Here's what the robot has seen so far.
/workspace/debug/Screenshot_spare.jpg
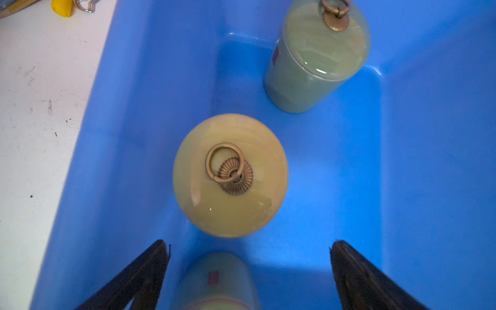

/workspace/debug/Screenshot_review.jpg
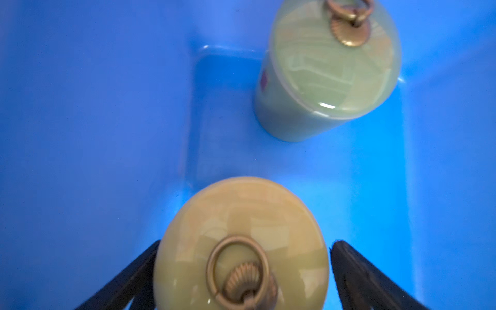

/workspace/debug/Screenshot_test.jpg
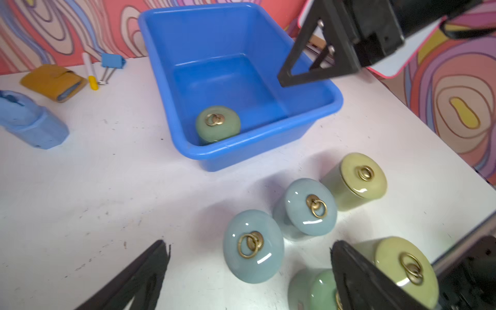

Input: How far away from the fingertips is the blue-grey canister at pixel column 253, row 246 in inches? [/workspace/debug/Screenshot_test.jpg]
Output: 5.0
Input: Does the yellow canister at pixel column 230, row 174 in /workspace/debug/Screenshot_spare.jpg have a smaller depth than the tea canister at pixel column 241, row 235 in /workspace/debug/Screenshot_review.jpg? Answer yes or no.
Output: no
